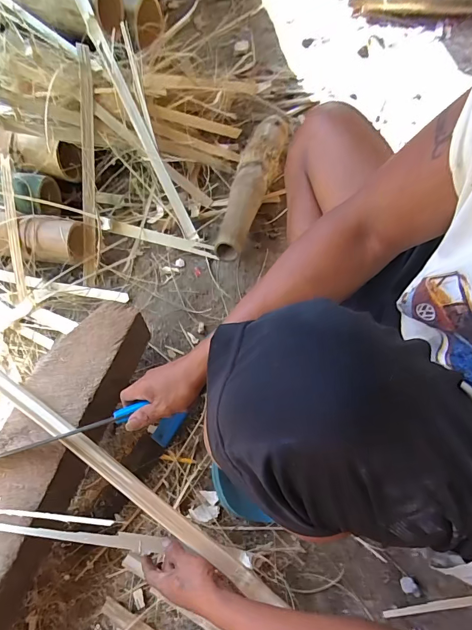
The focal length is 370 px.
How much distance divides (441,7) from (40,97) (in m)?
1.526

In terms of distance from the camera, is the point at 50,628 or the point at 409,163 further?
the point at 50,628

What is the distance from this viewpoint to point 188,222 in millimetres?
928

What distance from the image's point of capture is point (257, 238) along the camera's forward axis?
0.932 meters

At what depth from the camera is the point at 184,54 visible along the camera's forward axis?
0.971m

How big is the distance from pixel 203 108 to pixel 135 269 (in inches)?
17.70

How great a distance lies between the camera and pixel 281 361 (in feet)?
0.614

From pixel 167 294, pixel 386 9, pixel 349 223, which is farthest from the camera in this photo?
pixel 386 9

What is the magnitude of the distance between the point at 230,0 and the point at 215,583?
1874 millimetres

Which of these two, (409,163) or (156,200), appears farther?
(156,200)

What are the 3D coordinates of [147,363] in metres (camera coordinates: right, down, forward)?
(-0.182, 0.107, 0.725)

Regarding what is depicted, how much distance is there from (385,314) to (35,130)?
0.762m

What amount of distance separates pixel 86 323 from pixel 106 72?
0.593 m

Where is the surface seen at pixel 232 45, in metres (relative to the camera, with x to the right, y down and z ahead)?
(-0.025, -0.835, 1.396)

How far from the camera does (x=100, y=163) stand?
0.921m

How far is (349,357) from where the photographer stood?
19.0 centimetres

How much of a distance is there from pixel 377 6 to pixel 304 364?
1844 mm

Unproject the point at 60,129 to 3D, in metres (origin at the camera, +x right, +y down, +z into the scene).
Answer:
(-0.374, -0.371, 0.840)

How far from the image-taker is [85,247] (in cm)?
81.5

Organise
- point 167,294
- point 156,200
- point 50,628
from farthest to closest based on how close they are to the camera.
point 156,200
point 167,294
point 50,628

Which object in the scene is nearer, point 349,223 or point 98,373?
point 349,223

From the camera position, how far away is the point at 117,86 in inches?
34.72

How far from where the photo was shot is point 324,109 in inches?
24.34
